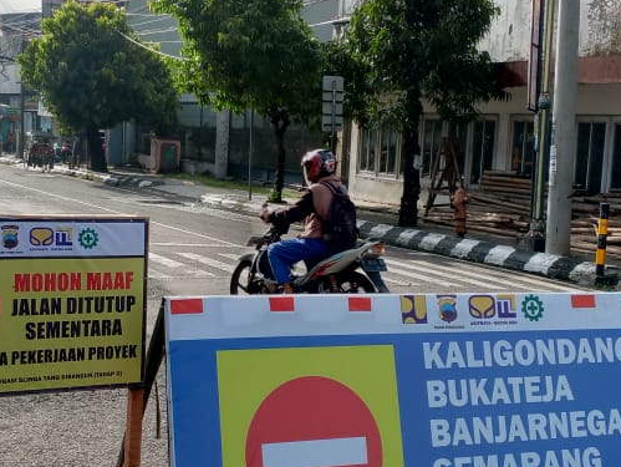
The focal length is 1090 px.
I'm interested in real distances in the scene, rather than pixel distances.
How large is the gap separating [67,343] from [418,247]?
16.2 metres

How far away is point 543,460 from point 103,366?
2.00m

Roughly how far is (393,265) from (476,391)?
38.8 feet

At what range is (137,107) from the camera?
43228 mm

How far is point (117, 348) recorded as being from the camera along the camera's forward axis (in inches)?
184

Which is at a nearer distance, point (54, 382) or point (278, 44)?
point (54, 382)

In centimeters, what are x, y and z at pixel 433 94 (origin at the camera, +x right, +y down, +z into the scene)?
(261, -296, 2320)

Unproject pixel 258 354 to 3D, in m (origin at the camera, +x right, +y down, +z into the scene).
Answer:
(-0.21, 0.49, 4.43)

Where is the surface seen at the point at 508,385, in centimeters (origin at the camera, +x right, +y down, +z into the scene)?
(89, 68, 492)

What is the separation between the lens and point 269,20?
26916 mm

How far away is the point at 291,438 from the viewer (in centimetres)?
440

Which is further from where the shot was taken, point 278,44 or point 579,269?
point 278,44

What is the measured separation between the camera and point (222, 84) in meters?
28.0

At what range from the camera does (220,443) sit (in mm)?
4261

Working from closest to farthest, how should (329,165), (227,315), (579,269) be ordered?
(227,315), (329,165), (579,269)

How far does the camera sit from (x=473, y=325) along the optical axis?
4922 mm

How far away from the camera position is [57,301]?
178 inches

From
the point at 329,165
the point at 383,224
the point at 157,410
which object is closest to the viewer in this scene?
the point at 157,410

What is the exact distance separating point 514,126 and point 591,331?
2068 cm

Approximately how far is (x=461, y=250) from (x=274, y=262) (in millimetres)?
9970

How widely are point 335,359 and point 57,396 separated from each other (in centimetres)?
348

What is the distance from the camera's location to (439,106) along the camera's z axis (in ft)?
76.4

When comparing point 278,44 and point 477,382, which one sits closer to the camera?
point 477,382
